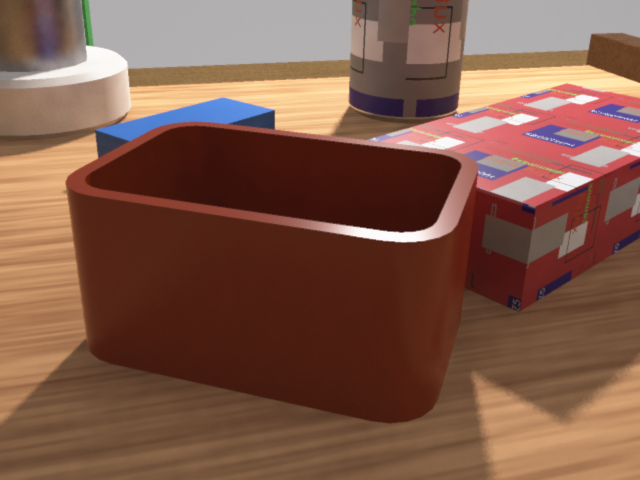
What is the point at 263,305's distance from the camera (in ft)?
0.660

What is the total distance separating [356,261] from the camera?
0.612ft

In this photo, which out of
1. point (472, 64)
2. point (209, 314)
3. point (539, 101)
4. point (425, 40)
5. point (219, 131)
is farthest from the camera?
point (472, 64)

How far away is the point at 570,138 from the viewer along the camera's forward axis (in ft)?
1.031

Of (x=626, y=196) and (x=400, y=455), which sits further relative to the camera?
(x=626, y=196)

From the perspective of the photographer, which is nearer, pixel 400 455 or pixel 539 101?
pixel 400 455

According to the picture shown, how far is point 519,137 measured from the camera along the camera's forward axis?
0.314 metres

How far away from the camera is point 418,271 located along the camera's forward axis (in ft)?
0.609

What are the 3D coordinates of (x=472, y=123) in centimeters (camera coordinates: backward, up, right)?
(-33.2, 5.2, 6.8)

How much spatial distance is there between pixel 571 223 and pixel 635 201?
53 millimetres

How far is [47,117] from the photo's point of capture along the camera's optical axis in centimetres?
42.2

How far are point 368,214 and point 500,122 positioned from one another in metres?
0.107

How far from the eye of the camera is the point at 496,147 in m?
0.301

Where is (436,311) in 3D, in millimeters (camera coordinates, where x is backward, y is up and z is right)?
(-195, -19, 31)

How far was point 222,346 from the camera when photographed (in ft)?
0.694

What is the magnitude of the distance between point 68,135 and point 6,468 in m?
0.284

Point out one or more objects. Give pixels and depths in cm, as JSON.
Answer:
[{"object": "bin", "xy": [275, 273], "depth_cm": 19.6}]

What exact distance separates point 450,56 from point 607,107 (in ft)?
0.412
